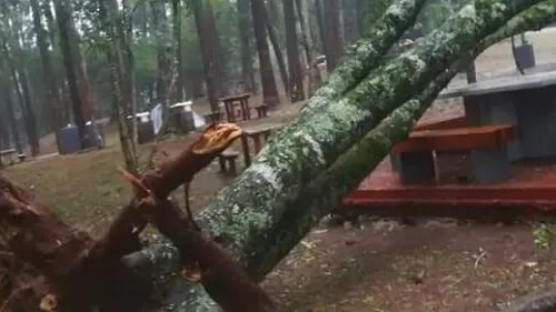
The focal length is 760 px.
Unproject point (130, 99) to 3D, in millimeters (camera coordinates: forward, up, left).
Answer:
(11552, 863, 2243)

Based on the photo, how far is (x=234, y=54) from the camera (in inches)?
1475

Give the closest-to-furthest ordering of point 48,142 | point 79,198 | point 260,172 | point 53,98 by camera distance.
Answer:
1. point 260,172
2. point 79,198
3. point 53,98
4. point 48,142

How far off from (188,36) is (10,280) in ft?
103

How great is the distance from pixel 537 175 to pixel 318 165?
250cm

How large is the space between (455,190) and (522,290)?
5.30ft

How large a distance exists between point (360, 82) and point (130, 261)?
2.94m

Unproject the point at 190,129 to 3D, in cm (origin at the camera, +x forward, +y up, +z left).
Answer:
(1556, 55, 179)

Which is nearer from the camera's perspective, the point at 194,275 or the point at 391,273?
the point at 194,275

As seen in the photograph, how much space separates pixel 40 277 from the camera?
8.45 feet

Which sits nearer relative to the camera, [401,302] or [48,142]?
[401,302]

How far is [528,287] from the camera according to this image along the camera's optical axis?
4.46 metres

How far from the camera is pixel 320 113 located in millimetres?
4745

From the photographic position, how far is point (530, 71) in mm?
15712

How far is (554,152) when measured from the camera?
692cm

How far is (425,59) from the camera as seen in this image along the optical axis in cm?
525

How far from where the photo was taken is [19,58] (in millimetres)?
32158

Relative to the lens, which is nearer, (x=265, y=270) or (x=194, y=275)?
(x=194, y=275)

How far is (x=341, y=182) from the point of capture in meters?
5.11

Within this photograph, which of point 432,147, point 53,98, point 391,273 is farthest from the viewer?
point 53,98

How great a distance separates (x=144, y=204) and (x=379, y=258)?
3448mm

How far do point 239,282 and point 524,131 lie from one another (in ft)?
17.3

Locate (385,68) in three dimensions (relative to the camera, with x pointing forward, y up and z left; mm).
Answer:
(5175, 597, -730)
